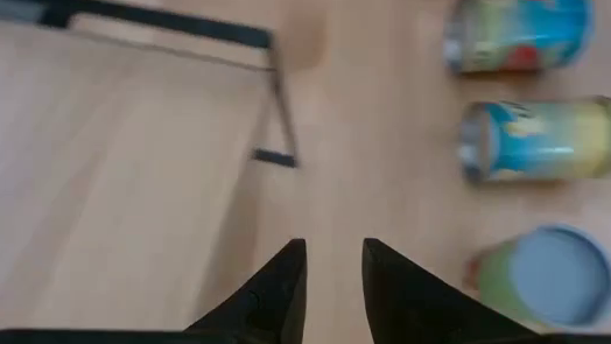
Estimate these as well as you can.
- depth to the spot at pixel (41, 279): 18.1 cm
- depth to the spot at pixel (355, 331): 30.1 cm
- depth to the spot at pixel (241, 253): 32.7 cm
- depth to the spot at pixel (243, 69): 22.1 cm
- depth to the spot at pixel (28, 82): 22.2 cm
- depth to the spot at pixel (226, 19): 42.2 cm
